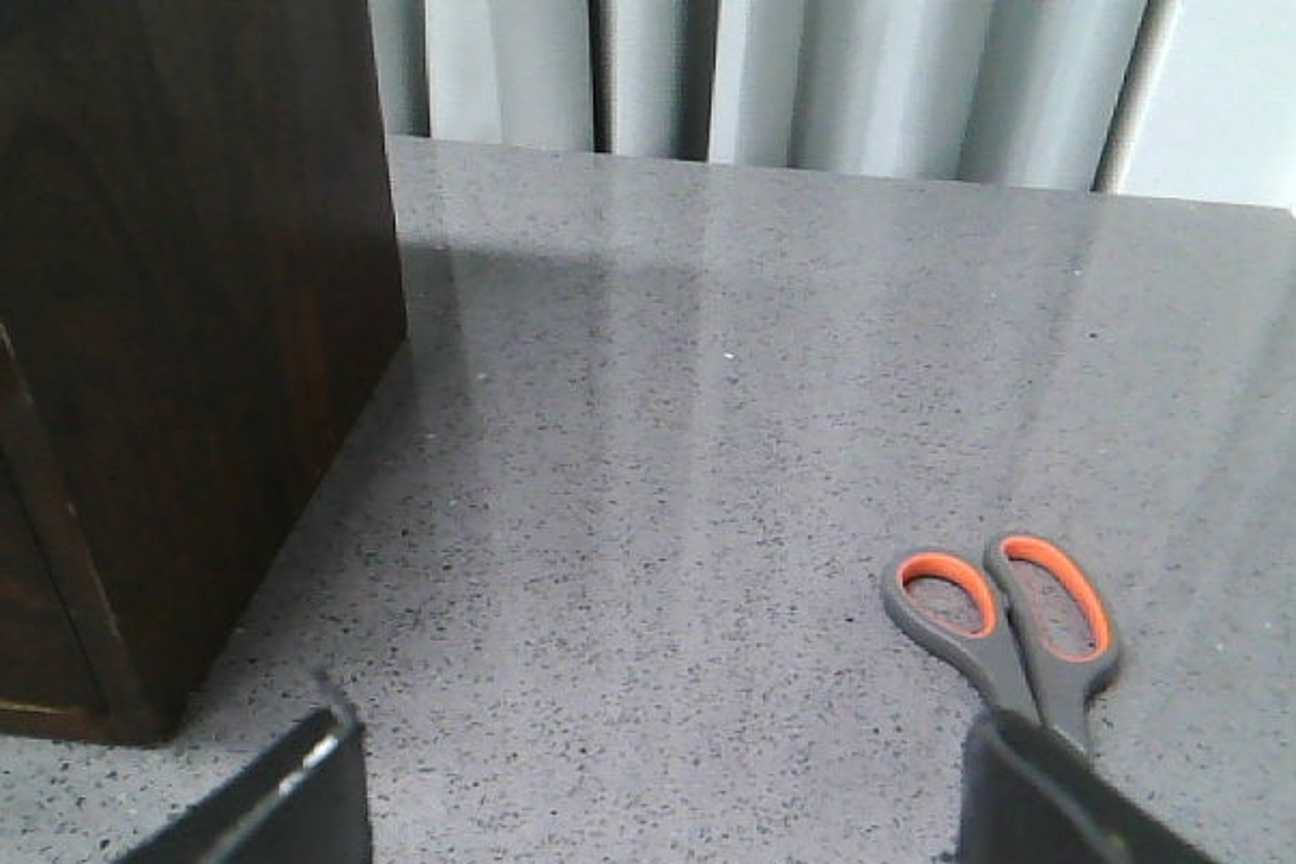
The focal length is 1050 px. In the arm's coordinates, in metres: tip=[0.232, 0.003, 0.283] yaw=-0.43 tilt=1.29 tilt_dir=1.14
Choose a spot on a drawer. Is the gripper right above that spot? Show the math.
Drawer: pixel (33, 656)
Spot straight below the gripper: below the image
Error right in the image ≈ -0.178 m
Error up in the image ≈ 0.139 m
Image right, in the arm's axes = (cos(yaw), sin(yaw)) = (cos(-0.43), sin(-0.43)) = (0.909, -0.417)
Image up, in the arm's axes = (-sin(yaw), cos(yaw)) = (0.417, 0.909)
Move = error right · image right + error up · image up = -0.178 · (0.909, -0.417) + 0.139 · (0.417, 0.909) = (-0.104, 0.201) m
Goal = tip + move = (0.232, 0.003) + (-0.104, 0.201) = (0.128, 0.204) m
Length of the move = √((-0.104)² + 0.201²) = 0.226 m
Lined up (within 0.02 m)? 0.226 ≥ 0.02, so no
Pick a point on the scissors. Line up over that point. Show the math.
Scissors: pixel (1006, 656)
Spot straight below the gripper: below the image
Error right in the image ≈ 0.111 m
Error up in the image ≈ 0.171 m
Image right, in the arm's axes = (cos(yaw), sin(yaw)) = (cos(-0.43), sin(-0.43)) = (0.909, -0.417)
Image up, in the arm's axes = (-sin(yaw), cos(yaw)) = (0.417, 0.909)
Move = error right · image right + error up · image up = 0.111 · (0.909, -0.417) + 0.171 · (0.417, 0.909) = (0.172, 0.109) m
Goal = tip + move = (0.232, 0.003) + (0.172, 0.109) = (0.404, 0.112) m
Length of the move = √(0.172² + 0.109²) = 0.204 m
Lined up before the move (within 0.02 m)? 0.204 ≥ 0.02, so no
